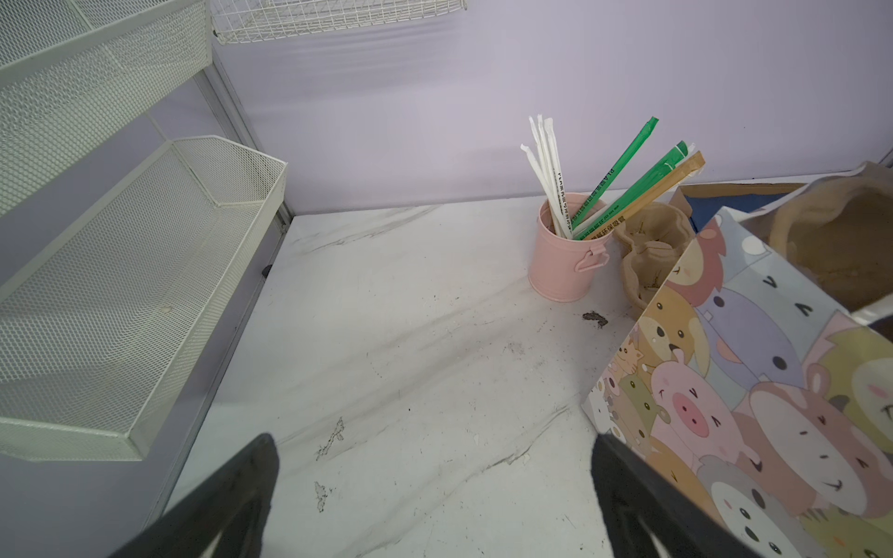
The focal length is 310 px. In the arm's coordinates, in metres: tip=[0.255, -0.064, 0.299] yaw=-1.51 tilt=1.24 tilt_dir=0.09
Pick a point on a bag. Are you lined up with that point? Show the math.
Bag: at (742, 390)
Where the gripper would land if lowered vertically: (463, 556)
Error right in the picture ≈ 0.163 m
Error up in the picture ≈ 0.047 m
Picture right, in the arm's axes = (cos(yaw), sin(yaw)) = (cos(-1.51), sin(-1.51)) = (0.061, -0.998)
Picture up, in the arm's axes = (-sin(yaw), cos(yaw)) = (0.998, 0.061)
Move = error right × picture right + error up × picture up = 0.163 × (0.061, -0.998) + 0.047 × (0.998, 0.061) = (0.057, -0.160) m
Goal = tip + move = (0.255, -0.064) + (0.057, -0.160) = (0.312, -0.224) m
Distance to move = √(0.057² + (-0.160)²) = 0.170 m
Lined up (within 0.02 m)? 0.170 ≥ 0.02, so no
